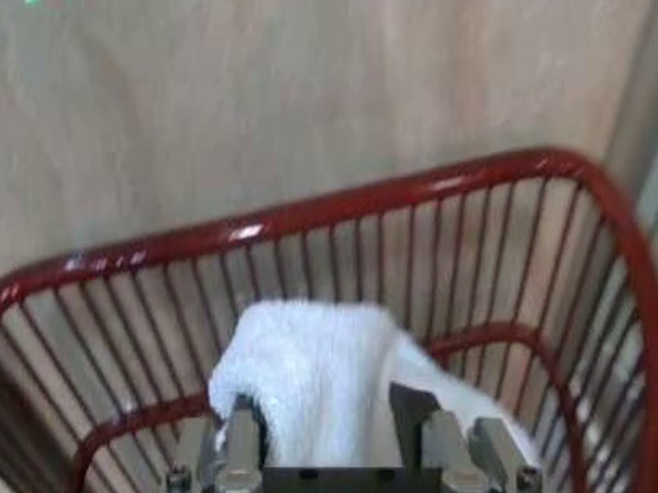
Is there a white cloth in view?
Yes, there is
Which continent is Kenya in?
Kenya is in Africa.
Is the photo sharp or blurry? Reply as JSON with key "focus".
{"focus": "blurry"}
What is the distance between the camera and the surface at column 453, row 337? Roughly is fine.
425 mm
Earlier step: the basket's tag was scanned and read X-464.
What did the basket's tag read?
X-464
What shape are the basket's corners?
Rounded
